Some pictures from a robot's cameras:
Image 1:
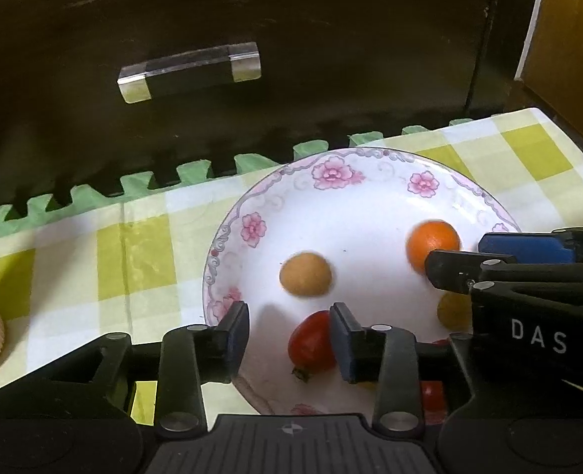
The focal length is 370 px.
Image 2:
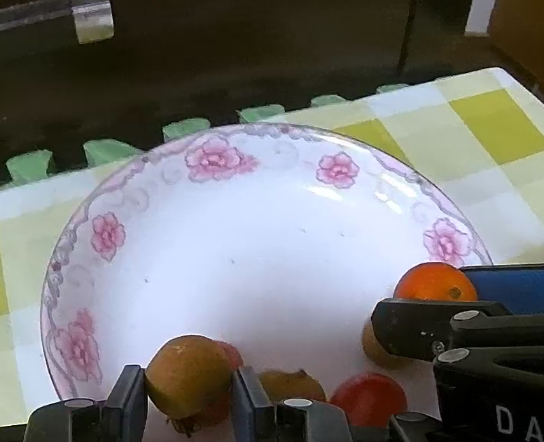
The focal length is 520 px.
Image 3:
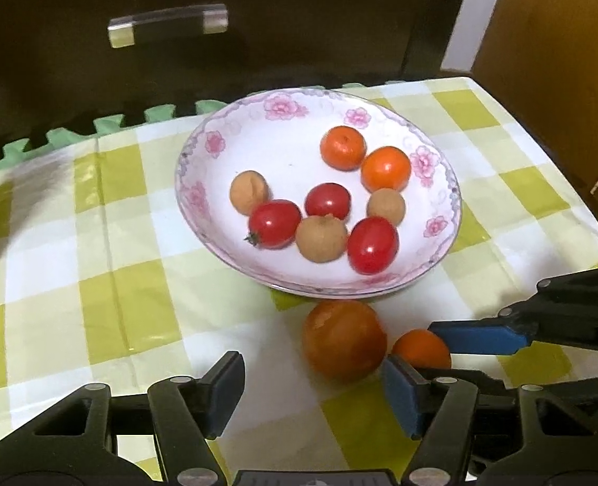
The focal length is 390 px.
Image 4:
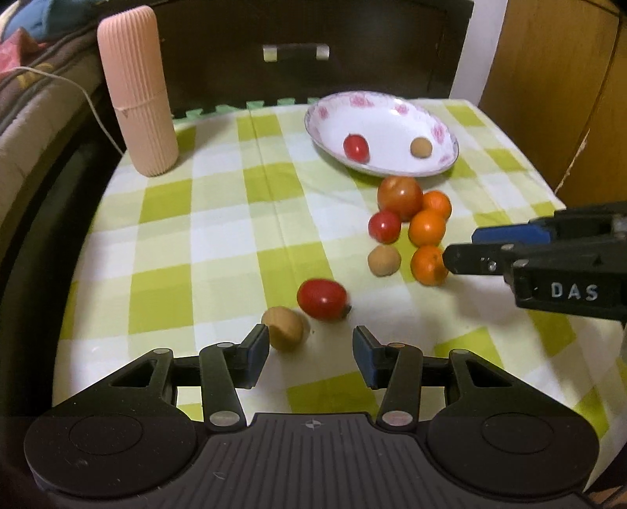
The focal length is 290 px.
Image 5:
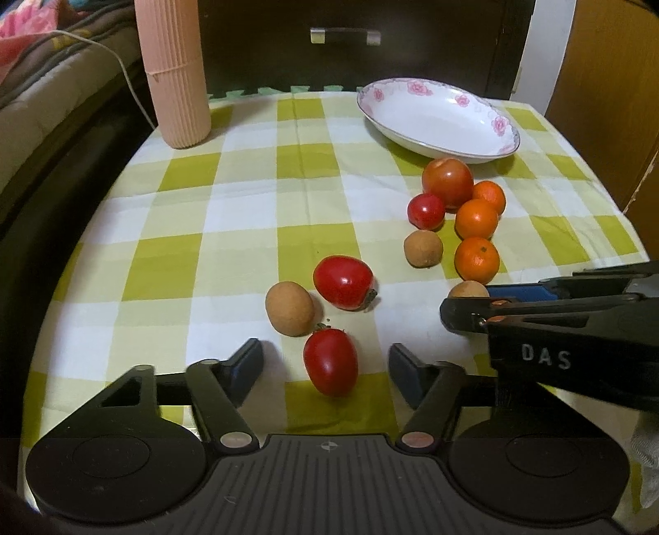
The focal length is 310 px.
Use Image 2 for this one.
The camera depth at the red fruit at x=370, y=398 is 17.0 centimeters.
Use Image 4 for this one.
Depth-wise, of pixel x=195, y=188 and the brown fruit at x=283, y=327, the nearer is the brown fruit at x=283, y=327.
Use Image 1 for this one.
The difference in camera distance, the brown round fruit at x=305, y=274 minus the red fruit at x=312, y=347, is 3.3 centimeters.
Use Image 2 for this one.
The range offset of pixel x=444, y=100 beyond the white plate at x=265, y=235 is 8.7 centimeters.
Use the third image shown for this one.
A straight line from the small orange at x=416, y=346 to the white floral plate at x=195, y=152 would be 18.1 centimeters long.
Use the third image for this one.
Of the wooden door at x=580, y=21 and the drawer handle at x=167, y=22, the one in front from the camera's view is the drawer handle.
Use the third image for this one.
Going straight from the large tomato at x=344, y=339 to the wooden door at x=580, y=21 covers 81.6 centimeters.
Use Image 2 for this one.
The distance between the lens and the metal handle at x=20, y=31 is 21.2 centimeters.
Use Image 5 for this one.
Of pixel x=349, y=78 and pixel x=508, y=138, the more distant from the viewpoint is pixel x=349, y=78.
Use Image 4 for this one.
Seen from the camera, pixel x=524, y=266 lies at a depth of 9.6 centimeters.
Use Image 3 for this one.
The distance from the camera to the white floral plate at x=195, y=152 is 25.1 centimeters.
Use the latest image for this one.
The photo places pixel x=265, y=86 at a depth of 37.2 centimeters.
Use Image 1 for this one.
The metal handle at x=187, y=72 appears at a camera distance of 20.9 centimeters.
